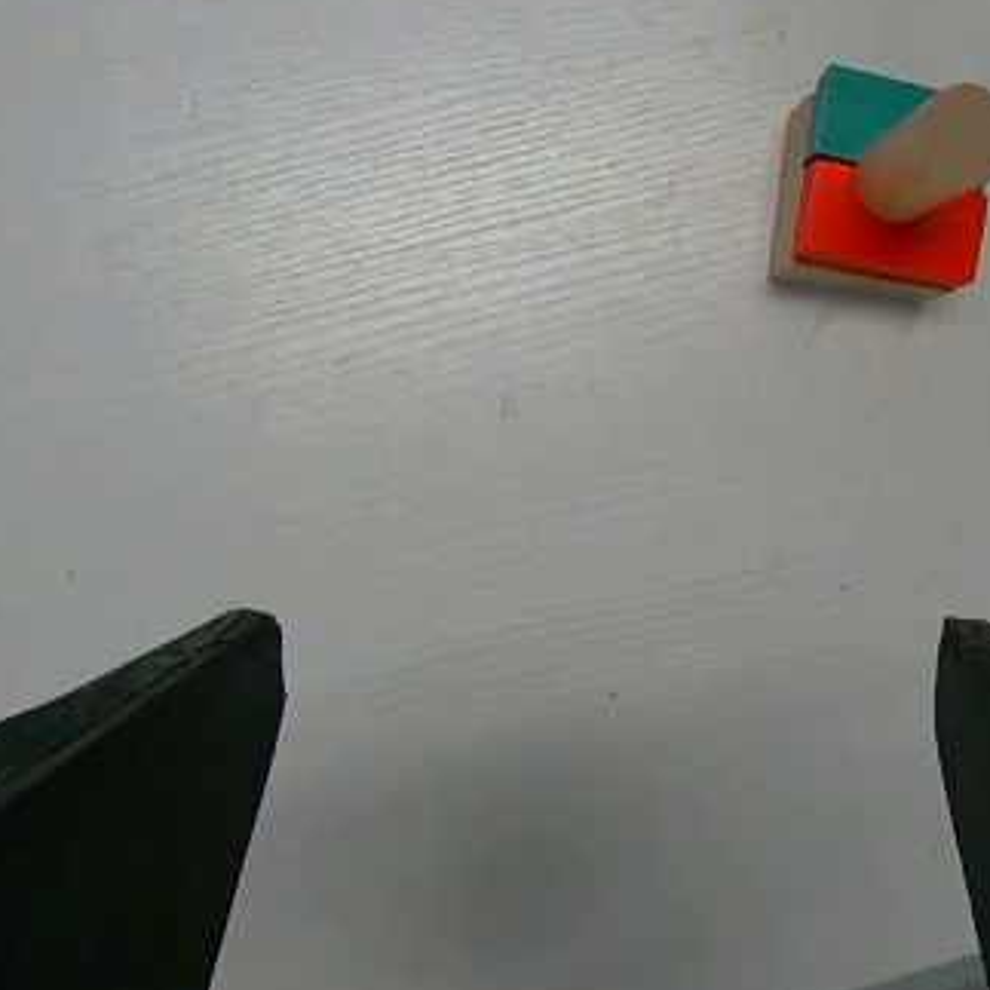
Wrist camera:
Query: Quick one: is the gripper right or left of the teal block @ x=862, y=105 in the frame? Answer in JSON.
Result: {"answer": "left"}
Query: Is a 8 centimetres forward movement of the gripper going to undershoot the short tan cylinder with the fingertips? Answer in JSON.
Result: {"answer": true}
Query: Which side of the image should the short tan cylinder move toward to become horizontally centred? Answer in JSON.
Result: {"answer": "left"}
